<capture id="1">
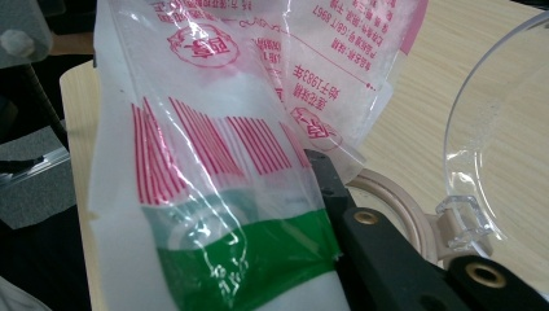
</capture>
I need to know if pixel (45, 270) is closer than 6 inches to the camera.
No.
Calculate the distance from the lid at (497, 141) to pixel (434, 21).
8.6 inches.
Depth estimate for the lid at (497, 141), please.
10.0 inches.
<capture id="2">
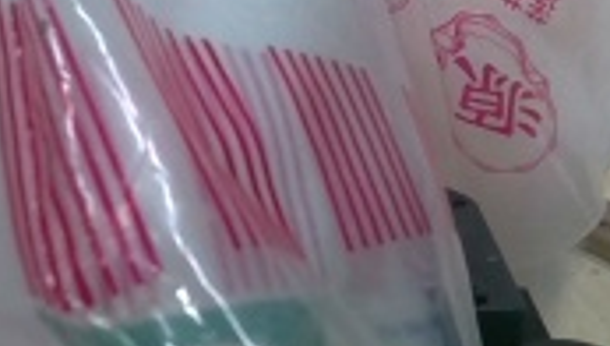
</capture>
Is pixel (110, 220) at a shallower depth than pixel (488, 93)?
Yes.
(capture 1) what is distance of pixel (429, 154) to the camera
10.0 inches.
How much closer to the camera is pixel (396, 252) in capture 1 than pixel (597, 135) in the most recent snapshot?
2.7 inches.
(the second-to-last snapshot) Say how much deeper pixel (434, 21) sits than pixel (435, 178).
5.7 inches.
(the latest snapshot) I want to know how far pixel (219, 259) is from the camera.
2.7 inches.
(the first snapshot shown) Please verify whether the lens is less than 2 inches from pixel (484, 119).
No.
